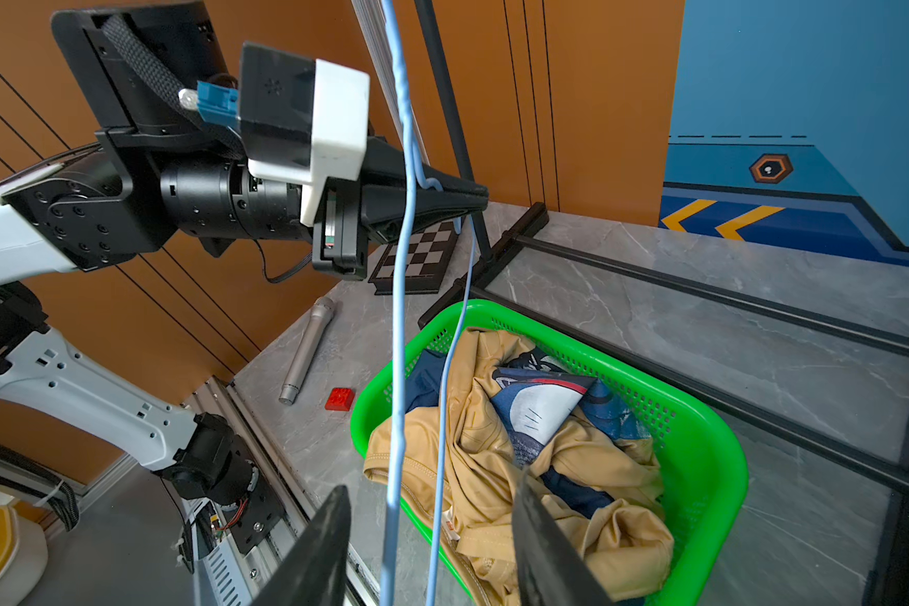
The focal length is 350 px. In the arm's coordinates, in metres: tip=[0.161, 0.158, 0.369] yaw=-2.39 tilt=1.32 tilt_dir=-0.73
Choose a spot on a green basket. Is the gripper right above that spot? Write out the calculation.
Green basket: at (696, 446)
Spot straight below the gripper: below the image
Offset right in the image ≈ 0.173 m
Offset up in the image ≈ 0.132 m
Image right, in the arm's axes = (cos(yaw), sin(yaw)) = (cos(-2.39), sin(-2.39)) = (-0.731, -0.683)
Image up, in the arm's axes = (-sin(yaw), cos(yaw)) = (0.683, -0.731)
Move = offset right × image right + offset up × image up = 0.173 × (-0.731, -0.683) + 0.132 × (0.683, -0.731) = (-0.036, -0.215) m
Target = tip + move = (0.161, 0.158) + (-0.036, -0.215) = (0.125, -0.057) m
Distance to move = √((-0.036)² + (-0.215)²) = 0.218 m
Lined up (within 0.02 m)? 0.218 ≥ 0.02, so no
